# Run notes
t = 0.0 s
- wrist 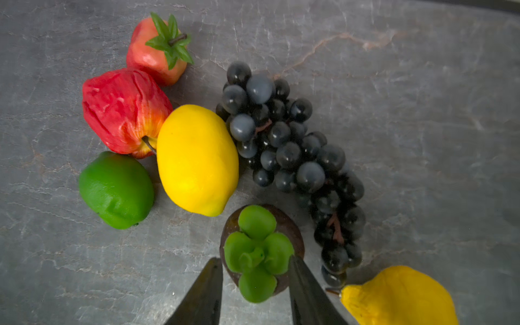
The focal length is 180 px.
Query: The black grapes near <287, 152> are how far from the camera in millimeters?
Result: 123
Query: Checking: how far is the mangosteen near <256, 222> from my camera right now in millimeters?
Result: 112
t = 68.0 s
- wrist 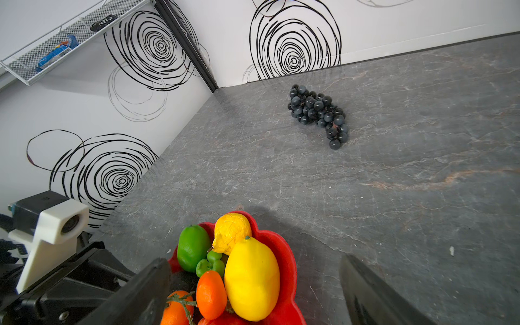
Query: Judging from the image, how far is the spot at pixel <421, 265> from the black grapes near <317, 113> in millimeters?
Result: 264
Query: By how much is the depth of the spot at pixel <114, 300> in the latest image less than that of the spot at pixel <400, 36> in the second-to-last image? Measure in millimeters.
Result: 120
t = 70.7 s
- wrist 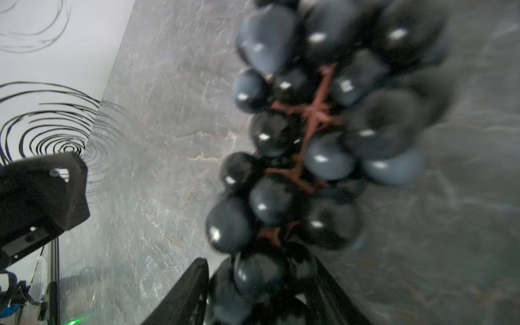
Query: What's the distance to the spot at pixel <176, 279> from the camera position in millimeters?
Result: 162
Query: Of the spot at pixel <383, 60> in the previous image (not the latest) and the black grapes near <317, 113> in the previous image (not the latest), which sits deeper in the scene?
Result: spot at pixel <383, 60> in the previous image (not the latest)
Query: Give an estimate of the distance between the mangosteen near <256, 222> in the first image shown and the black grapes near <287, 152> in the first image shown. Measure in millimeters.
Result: 47
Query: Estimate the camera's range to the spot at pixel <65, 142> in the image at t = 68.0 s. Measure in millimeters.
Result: 552
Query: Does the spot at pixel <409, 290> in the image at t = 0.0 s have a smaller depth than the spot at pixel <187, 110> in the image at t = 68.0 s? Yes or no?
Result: Yes
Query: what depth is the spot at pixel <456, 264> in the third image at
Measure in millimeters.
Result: 67
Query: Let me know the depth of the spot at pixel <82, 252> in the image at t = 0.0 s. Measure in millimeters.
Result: 189
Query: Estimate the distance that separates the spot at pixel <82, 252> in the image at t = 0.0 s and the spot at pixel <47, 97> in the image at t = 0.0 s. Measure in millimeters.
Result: 200
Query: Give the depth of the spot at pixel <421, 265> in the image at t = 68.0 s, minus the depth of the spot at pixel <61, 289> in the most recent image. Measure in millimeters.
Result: -181
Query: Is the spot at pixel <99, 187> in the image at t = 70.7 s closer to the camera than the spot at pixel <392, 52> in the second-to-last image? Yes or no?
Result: Yes
